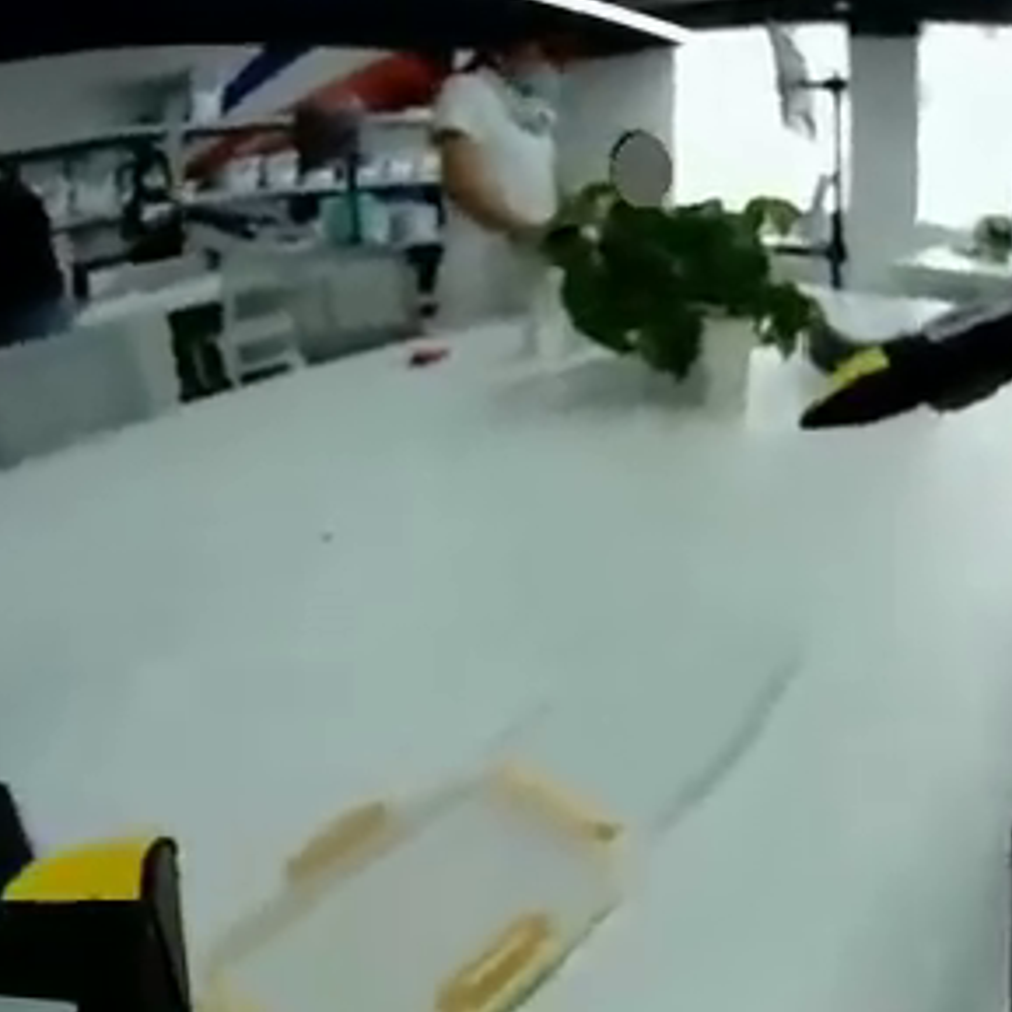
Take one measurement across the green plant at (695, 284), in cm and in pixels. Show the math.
Real span ≈ 30.6 cm
Opposite edges: (566, 276), (800, 292)
Span in pixels = √((800 - 566)² + (292 - 276)²) = 235 px
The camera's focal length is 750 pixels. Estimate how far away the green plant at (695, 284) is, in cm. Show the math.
Depth = focal length · real span / span in pixels = 750 · 30.6 / 235 = 97.7 cm
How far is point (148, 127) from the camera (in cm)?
384.4
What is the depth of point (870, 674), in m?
0.431
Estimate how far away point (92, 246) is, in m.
3.813
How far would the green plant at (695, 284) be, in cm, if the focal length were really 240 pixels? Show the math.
Depth = focal length · real span / span in pixels = 240 · 30.6 / 235 = 31.3 cm
